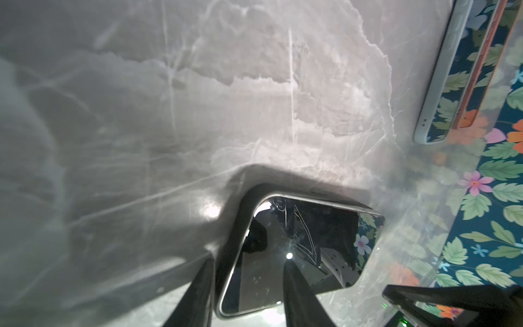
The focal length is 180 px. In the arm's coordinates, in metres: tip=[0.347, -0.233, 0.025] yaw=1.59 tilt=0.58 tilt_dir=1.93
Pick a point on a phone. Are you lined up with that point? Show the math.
Phone: at (311, 240)
Spot straight below the gripper: (246, 266)
Error right in the picture ≈ 0.047 m
Error up in the picture ≈ -0.001 m
Picture right, in the arm's axes = (cos(yaw), sin(yaw)) = (cos(1.59), sin(1.59)) = (-0.019, 1.000)
Picture up, in the arm's axes = (-sin(yaw), cos(yaw)) = (-1.000, -0.019)
Move = error right * picture right + error up * picture up = 0.047 * (-0.019, 1.000) + (-0.001) * (-1.000, -0.019) = (0.000, 0.047) m
New position = tip + move = (0.347, -0.233) + (0.000, 0.047) = (0.347, -0.186) m
Length of the move = sqrt(0.000^2 + 0.047^2) = 0.047 m
Lined up (within 0.02 m)? 0.047 >= 0.02, so no
